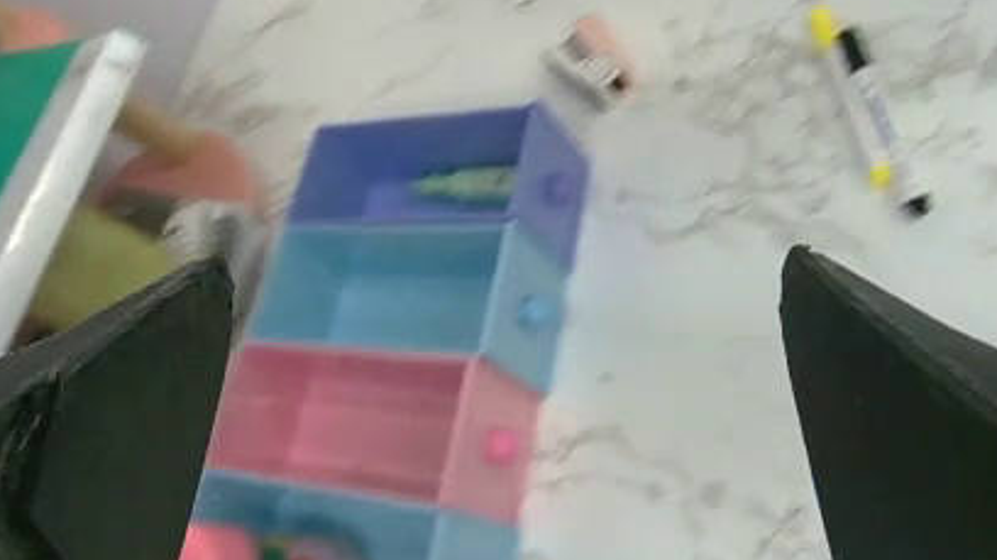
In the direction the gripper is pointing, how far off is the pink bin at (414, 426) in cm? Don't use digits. sixteen centimetres
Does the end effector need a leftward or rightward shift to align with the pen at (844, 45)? right
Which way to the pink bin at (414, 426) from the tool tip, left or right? left
